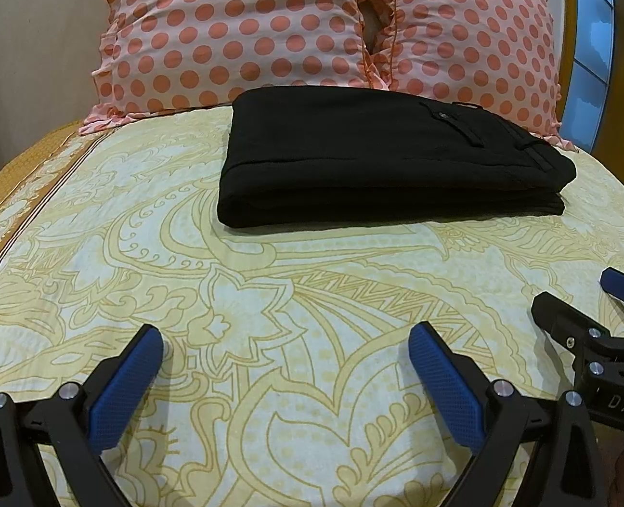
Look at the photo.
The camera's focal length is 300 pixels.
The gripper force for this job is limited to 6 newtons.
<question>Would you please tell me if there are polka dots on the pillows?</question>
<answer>Yes, the pillows have polka dots.</answer>
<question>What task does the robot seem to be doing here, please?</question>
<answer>It seems to be folding or handling a piece of clothing on a bed.</answer>
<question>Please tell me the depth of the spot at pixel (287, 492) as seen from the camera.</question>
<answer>70 millimetres</answer>
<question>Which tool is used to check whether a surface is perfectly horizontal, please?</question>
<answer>A spirit level</answer>
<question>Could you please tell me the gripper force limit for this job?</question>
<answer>6 newtons</answer>
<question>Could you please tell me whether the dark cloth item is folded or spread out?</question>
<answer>It is folded into a compact bundle.</answer>
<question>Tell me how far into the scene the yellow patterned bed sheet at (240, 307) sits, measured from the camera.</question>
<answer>126 millimetres</answer>
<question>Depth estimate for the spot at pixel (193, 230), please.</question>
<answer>163 millimetres</answer>
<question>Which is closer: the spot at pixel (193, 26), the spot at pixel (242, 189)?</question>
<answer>The spot at pixel (242, 189)</answer>
